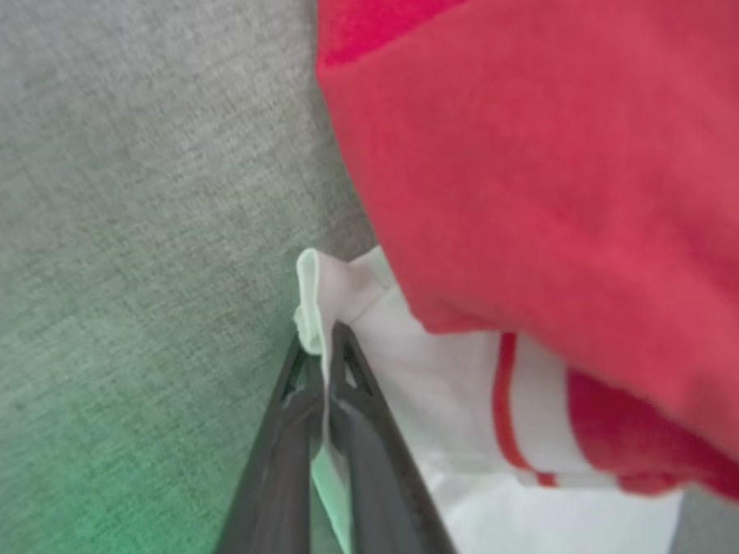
distance camera point (130, 49)
(in centimetres) Answer: 7.9 centimetres
camera to point (267, 34) distance pls
(in centimetres) Answer: 8.4 centimetres
distance point (73, 178) and point (130, 49)
(in centimetres) Answer: 3.0 centimetres
Find the depth of point (214, 436). (in centimetres) Answer: 8.3 centimetres
Under 20 centimetres from the camera, point (6, 262)? Answer: yes
